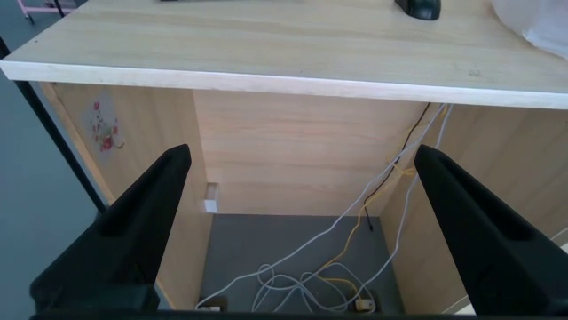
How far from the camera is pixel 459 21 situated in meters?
0.447

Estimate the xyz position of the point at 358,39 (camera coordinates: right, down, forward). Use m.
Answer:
(0.090, -0.160, 0.368)

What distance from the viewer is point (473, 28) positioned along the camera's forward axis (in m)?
0.429

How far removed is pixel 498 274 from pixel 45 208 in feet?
5.364

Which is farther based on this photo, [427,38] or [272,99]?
[272,99]

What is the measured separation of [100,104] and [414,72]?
39.6 centimetres

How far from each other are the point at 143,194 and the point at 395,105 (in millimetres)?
918

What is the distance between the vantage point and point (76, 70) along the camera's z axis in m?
0.285

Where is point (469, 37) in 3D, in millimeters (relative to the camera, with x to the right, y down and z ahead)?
(248, -178, 405)

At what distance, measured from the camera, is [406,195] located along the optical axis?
111.7 cm

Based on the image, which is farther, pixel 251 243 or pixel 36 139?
pixel 36 139

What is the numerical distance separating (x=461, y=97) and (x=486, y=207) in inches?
9.99

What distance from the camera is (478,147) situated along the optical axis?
0.771m

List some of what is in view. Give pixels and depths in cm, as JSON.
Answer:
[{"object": "counter", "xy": [265, 44], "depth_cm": 33.6}]

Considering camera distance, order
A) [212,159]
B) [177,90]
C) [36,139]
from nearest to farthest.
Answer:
[177,90] < [212,159] < [36,139]

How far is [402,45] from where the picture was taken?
0.366 m

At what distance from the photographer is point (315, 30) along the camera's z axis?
0.377 metres

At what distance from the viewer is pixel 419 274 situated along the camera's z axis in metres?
1.026
